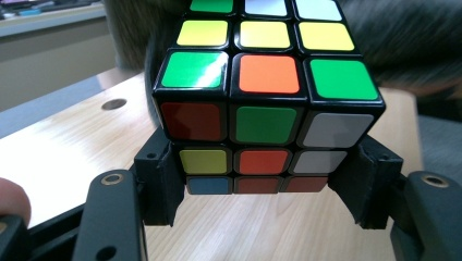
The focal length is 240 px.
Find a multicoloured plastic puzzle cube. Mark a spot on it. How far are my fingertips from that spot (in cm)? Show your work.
Where the fingertips would meet: at (251, 134), depth ≈ 11.2 cm
Multicoloured plastic puzzle cube: at (268, 100), depth ≈ 5.3 cm
Forward = object depth - fingertip depth = 5.3 - 11.2 = -5.9 cm
Right of the fingertips ≈ -0.1 cm
Down from the fingertips ≈ -0.9 cm
Straight-line distance = √(forward² + right² + down²) = √((-5.9)² + (-0.1)² + (-0.9)²) = 6.0 cm
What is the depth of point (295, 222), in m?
0.230
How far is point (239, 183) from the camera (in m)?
0.086
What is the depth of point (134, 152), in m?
0.341
